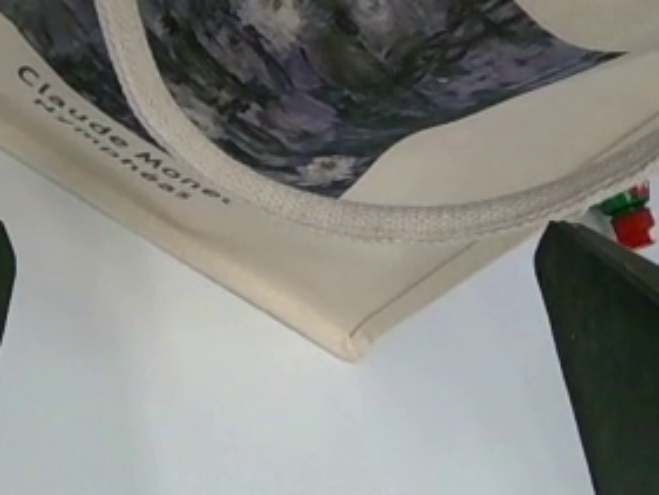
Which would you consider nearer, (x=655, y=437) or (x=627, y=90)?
(x=655, y=437)

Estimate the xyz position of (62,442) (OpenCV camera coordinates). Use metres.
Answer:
(-0.107, 0.077, 0.373)

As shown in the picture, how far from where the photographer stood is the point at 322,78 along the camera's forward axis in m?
0.288

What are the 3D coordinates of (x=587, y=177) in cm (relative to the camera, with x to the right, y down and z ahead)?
(8.2, -2.3, 29.2)

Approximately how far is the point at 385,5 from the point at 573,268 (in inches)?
5.55

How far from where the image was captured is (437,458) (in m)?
0.505

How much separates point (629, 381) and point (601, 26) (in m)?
0.150

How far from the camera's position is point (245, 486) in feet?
1.382

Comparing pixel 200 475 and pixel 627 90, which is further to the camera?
pixel 200 475

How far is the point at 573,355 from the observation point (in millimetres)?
142

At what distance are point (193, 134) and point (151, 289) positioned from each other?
0.475ft

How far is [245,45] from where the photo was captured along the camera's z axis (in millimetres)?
292

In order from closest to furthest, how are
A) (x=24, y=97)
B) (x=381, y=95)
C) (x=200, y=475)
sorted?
(x=381, y=95) → (x=24, y=97) → (x=200, y=475)

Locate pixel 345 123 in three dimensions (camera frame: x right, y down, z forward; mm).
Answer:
(5, -42, 305)

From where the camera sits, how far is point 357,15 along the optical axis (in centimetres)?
26.6

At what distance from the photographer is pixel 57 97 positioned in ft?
1.174

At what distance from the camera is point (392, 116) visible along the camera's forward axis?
0.298 metres

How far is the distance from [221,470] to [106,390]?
0.064 meters

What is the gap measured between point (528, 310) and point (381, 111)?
34.4cm

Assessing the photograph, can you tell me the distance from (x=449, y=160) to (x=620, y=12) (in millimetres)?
113

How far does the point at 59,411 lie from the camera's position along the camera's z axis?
0.377 meters

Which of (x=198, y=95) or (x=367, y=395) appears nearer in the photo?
(x=198, y=95)

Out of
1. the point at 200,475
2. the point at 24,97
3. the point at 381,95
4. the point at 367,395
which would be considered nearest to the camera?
the point at 381,95
